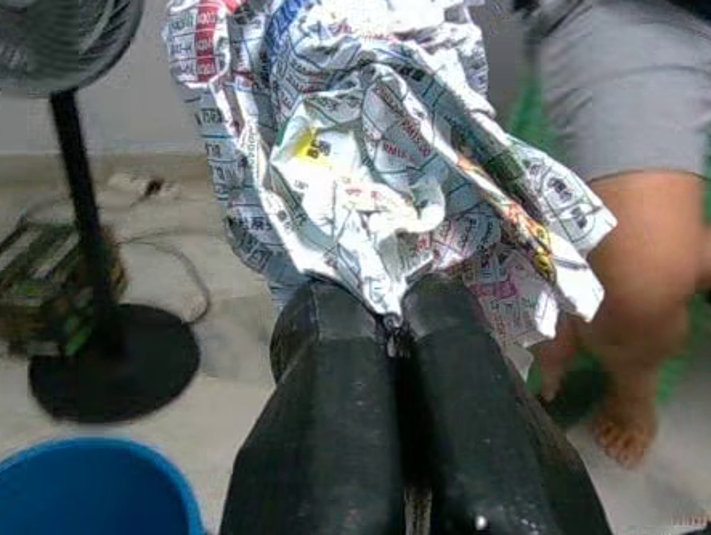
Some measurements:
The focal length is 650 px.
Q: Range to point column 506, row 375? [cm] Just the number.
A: 7.0
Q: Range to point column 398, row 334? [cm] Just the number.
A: 8.4
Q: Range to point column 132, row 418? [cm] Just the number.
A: 101.2
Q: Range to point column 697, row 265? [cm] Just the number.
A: 68.5
